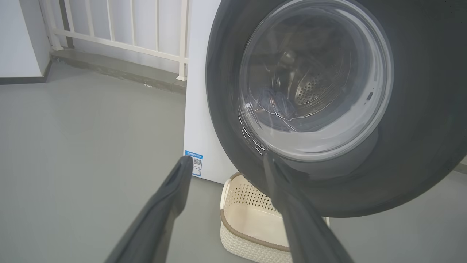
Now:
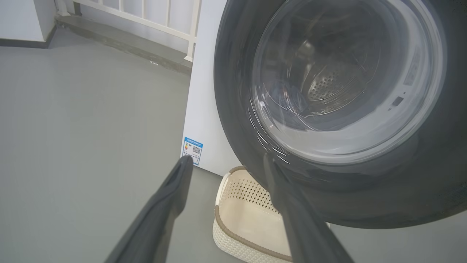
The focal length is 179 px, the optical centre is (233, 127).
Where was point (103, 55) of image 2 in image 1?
[99, 83]
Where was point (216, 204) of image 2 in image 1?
[221, 208]
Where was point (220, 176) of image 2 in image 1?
[221, 184]
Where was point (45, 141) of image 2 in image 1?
[52, 169]
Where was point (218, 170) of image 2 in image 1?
[219, 179]
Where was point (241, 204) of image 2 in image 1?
[245, 208]
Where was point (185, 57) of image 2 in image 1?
[177, 77]
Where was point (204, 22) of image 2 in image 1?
[193, 47]
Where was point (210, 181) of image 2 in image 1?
[212, 189]
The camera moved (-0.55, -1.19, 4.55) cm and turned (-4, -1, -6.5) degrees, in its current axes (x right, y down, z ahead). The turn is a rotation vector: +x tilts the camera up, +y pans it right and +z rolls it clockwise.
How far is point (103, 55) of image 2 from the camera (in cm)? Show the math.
Match in image 1: (99, 83)
Lens distortion: small
With the camera's turn undone = (99, 83) rotated by (4, 1, 6.5) degrees = (107, 55)
Parallax in x = 107 - 103 = 4 px, too small to triangulate
Estimated depth: about 111.4 cm
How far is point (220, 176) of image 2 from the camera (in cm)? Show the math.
Match in image 1: (221, 184)
Lens distortion: small
With the camera's turn undone = (221, 184) rotated by (4, 1, 6.5) degrees = (219, 169)
Parallax in y = 169 - 176 = -7 px, too small to triangulate
Estimated depth: about 63.6 cm
